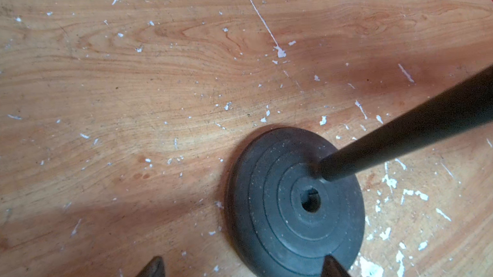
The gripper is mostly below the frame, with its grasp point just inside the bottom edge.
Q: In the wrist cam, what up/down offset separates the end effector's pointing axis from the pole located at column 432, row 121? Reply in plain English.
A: The gripper's vertical error to the pole located at column 432, row 121, expressed in its own frame, is 0.058 meters up.
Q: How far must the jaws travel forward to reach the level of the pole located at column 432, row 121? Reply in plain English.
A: The remaining forward travel before the fingers are even with the pole located at column 432, row 121 is 0.014 meters.
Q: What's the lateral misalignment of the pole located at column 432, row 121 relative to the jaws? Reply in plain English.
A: In the left-right direction, the pole located at column 432, row 121 is displaced from the claw by 0.071 meters right.
